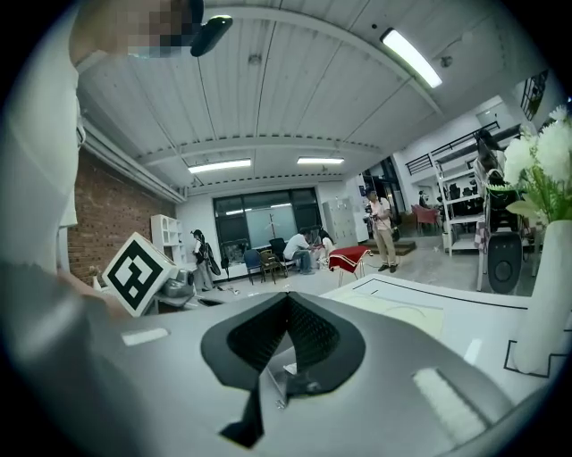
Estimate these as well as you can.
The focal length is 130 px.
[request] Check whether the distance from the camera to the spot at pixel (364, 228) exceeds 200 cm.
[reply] yes
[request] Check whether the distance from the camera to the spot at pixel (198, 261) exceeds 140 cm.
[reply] yes
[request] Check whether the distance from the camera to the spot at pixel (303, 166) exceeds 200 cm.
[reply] yes
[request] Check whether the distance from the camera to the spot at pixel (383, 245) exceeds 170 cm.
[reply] yes
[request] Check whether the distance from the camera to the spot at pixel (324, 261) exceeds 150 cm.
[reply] yes
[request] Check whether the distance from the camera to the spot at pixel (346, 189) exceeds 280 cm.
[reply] yes
